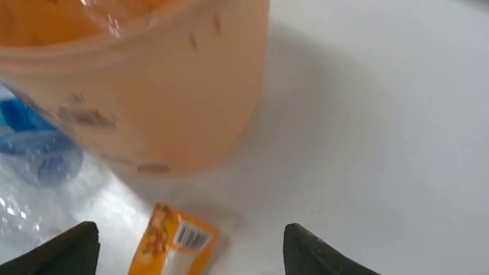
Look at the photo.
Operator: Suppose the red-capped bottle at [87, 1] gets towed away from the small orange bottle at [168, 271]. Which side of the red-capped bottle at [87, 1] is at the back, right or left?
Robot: Right.
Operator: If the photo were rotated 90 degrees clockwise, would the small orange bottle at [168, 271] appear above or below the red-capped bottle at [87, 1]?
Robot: Below.
